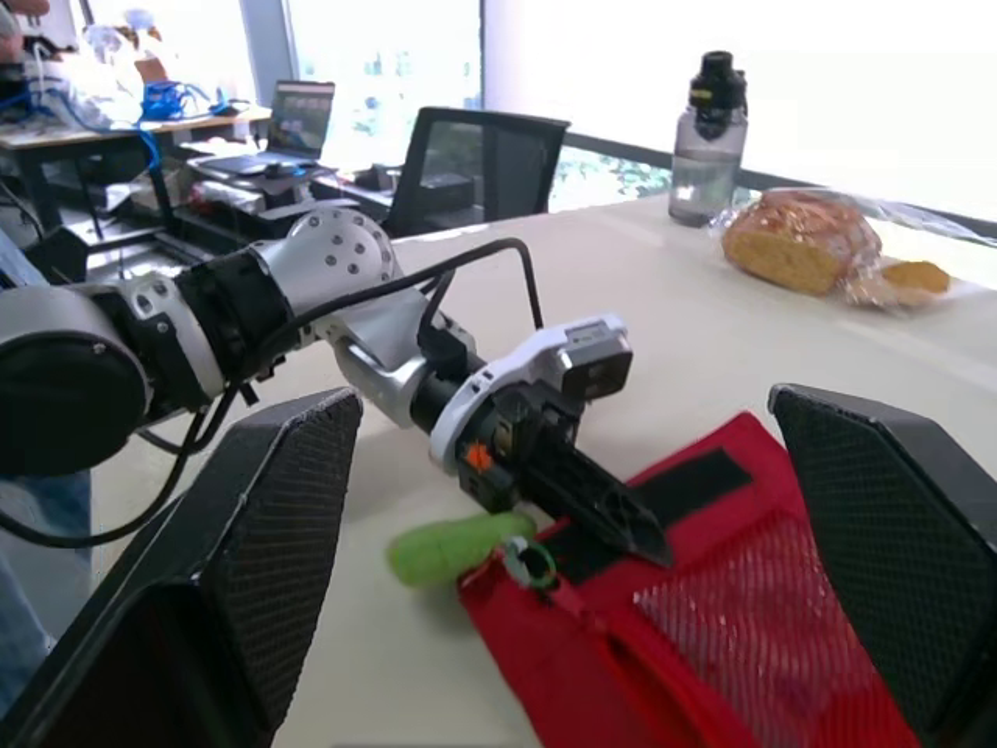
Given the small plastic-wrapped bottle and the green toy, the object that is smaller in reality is the green toy.
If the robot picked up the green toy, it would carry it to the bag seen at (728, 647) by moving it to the right in the frame.
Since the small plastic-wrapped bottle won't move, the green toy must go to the right in the image to meet it.
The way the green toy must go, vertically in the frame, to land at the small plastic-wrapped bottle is up.
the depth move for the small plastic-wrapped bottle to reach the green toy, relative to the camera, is closer
